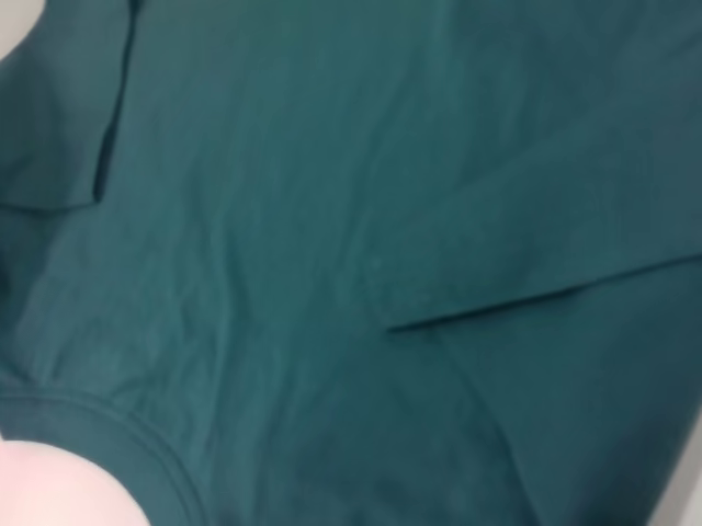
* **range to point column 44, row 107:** 441 millimeters
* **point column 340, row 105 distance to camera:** 303 millimeters
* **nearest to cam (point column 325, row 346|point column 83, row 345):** point column 325, row 346
